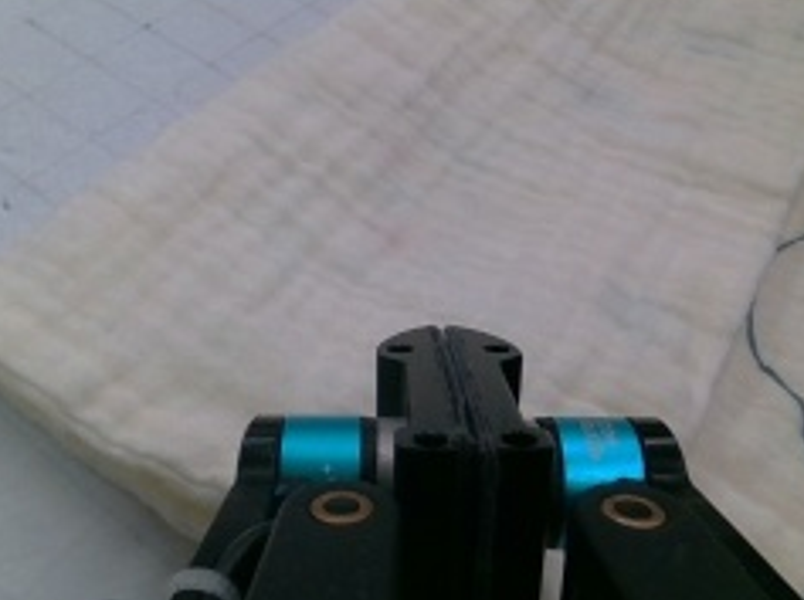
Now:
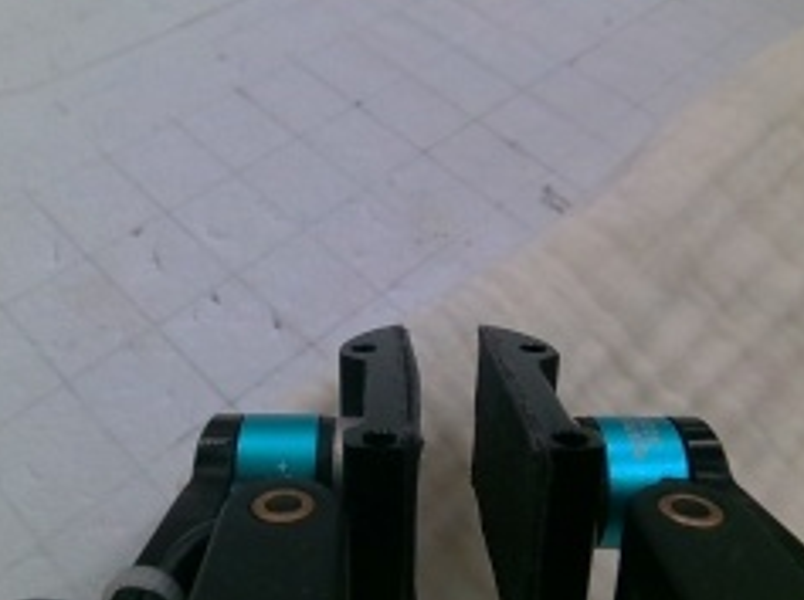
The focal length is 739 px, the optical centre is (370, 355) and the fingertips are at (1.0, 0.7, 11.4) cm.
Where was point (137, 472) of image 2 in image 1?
out of view
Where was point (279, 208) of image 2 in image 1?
[69, 123]
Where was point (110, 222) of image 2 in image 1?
out of view
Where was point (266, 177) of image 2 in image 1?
[56, 97]
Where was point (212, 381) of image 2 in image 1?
[4, 276]
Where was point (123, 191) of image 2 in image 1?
out of view
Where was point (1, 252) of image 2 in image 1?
out of view
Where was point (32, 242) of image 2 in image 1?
out of view
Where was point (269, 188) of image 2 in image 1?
[59, 106]
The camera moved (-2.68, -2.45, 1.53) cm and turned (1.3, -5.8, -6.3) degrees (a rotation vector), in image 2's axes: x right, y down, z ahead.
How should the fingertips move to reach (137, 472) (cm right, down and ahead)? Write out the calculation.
In image 1: out of view, so can't triangulate
Depth ≈ 12.7 cm
Right of the camera = (x - centre x) * depth / focal length = (137 - 370) * 12.7 / 739 = -4.0 cm
Down from the camera = (y - centre y) * depth / focal length = (472 - 355) * 12.7 / 739 = 2.0 cm
From the fingertips = (right, down, depth) - fingertips = (-4.0, 2.0, 12.7) - (1.0, 0.7, 11.4) = (-5.0, 1.3, 1.3) cm
Between the fingers? maybe
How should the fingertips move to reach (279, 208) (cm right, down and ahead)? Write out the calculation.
In image 1: (69, 123)
Lens distortion: small
Without the rotation = (69, 123) rotated by (-1.3, 5.8, 6.3) degrees = (180, 122)
Disparity in x = 180 - 279 = -99 px
Pixels from centre = 180 - 370 = -190 px
Depth = (focal length * move right - pixels from centre * move ahead) / disparity = (739 * (-2.68) - (-190) * 1.53) / (-99) = (-1980.52 - (-290.7)) / (-99) = -1689.82 / (-99) = 17.1 cm
Right of the camera = (x - centre x) * depth / focal length = (279 - 370) * 17.1 / 739 = -2.1 cm
Down from the camera = (y - centre y) * depth / focal length = (208 - 355) * 17.1 / 739 = -3.4 cm
From the fingertips = (right, down, depth) - fingertips = (-2.1, -3.4, 17.1) - (1.0, 0.7, 11.4) = (-3.1, -4.1, 5.7) cm
Between the fingers? no
